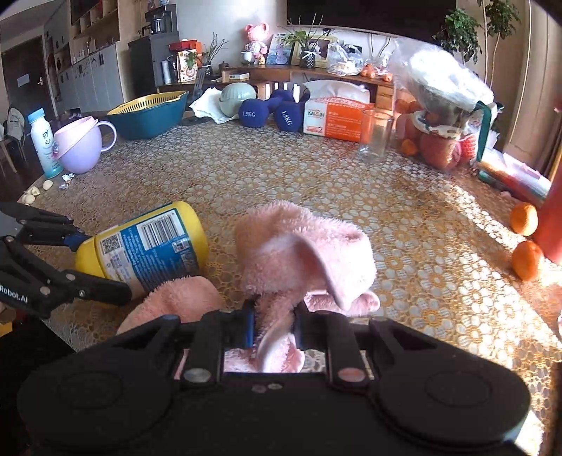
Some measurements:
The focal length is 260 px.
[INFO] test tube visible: N
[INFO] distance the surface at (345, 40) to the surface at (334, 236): 79.3 in
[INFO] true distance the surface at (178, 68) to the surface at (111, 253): 98.6 in
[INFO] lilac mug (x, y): (78, 144)
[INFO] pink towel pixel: (302, 253)
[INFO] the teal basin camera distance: 17.7 in
